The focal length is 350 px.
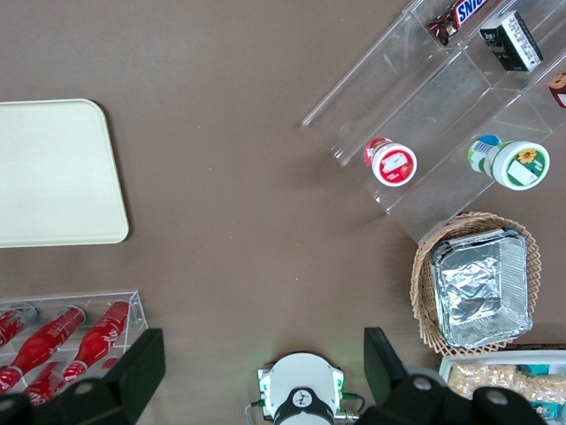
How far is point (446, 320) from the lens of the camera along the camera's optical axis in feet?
2.00

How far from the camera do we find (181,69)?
1.840 ft

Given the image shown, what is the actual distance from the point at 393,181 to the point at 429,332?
0.35m

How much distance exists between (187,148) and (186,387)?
53.0 centimetres

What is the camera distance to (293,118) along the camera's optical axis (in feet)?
1.92

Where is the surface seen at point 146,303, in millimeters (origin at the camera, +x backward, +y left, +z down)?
(-706, 285, 187)

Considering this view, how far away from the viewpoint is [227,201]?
0.63 meters

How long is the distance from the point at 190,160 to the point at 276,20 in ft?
0.86

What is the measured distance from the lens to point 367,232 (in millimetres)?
656

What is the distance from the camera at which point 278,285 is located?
0.69m

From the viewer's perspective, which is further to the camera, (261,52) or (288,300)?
(288,300)

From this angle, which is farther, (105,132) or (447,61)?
(105,132)

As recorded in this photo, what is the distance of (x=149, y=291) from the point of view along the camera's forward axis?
2.284 ft

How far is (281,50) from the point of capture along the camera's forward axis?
553mm

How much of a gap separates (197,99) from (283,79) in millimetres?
144

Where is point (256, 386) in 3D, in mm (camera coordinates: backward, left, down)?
(-776, 69, 389)

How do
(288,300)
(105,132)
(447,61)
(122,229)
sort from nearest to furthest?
(447,61)
(105,132)
(122,229)
(288,300)

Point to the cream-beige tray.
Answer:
(53, 173)
